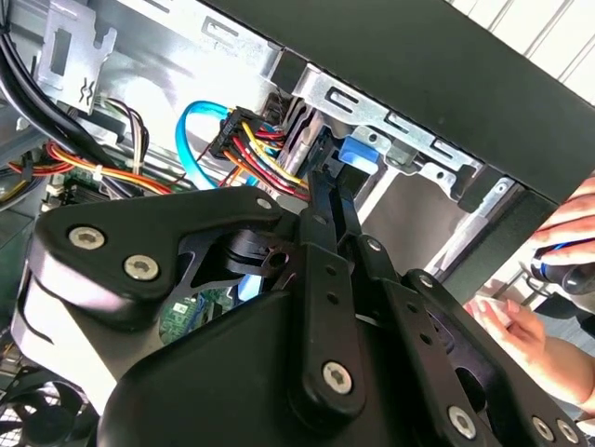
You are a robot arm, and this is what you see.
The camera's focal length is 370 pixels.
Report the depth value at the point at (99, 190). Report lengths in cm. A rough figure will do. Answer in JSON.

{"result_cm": 30}

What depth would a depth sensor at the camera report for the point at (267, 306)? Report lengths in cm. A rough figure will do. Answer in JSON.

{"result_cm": 8}

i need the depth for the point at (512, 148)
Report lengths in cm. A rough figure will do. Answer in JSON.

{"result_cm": 14}

